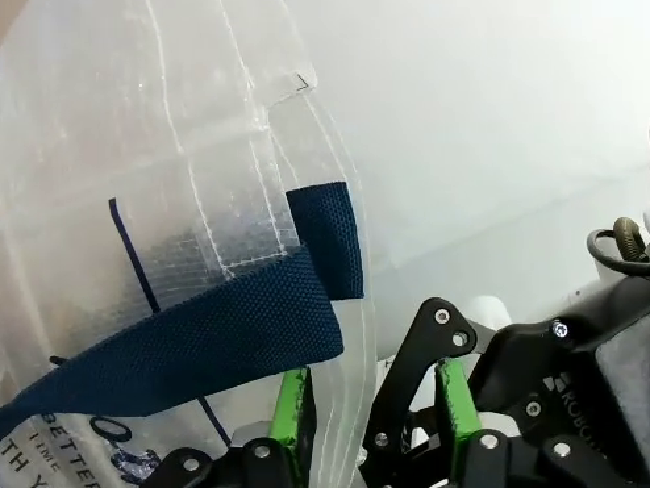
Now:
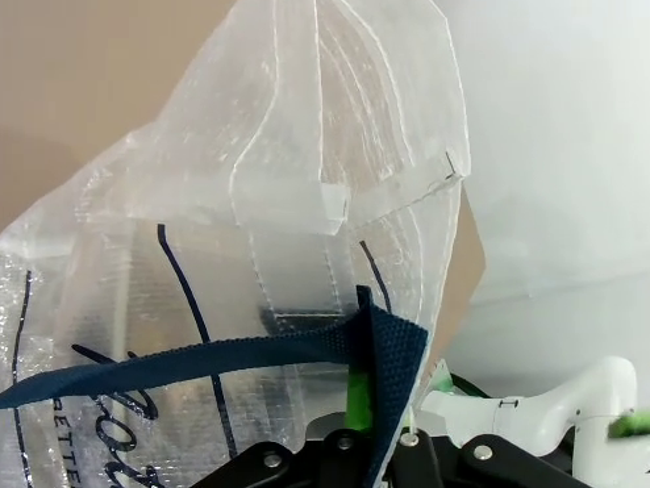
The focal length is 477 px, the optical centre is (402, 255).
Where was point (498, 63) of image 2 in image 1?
[330, 54]
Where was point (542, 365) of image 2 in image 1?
hidden
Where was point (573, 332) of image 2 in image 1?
[446, 293]
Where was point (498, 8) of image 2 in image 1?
[325, 2]
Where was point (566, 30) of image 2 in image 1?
[391, 13]
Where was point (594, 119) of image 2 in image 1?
[428, 90]
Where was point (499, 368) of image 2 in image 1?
[385, 344]
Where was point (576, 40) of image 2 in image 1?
[402, 20]
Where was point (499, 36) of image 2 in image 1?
[328, 28]
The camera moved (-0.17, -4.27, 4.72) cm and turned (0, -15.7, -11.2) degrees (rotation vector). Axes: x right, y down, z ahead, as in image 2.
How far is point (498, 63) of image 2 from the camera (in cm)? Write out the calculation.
Match in image 1: (330, 54)
Lens distortion: too large to triangulate
Depth ≈ 107.6 cm
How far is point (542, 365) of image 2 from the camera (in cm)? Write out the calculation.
Match in image 1: hidden, so can't triangulate
Depth ≈ 131.1 cm
